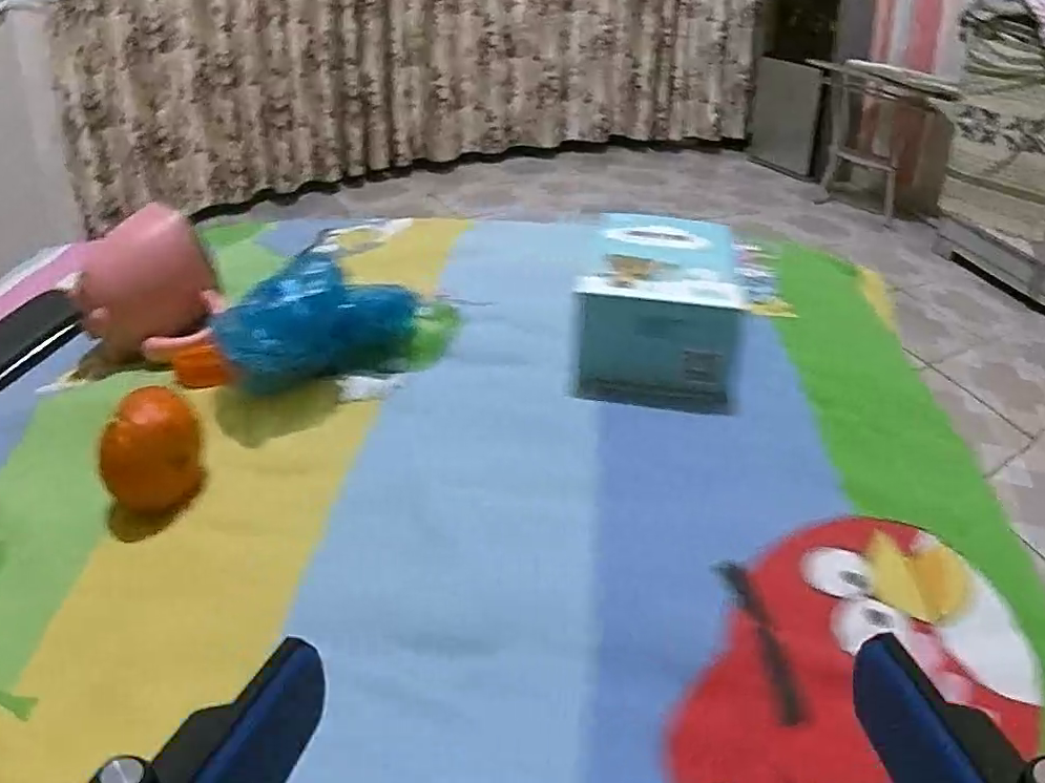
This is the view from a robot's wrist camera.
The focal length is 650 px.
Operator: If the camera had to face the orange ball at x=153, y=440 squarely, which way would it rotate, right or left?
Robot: Left.
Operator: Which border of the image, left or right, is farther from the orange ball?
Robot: Right.
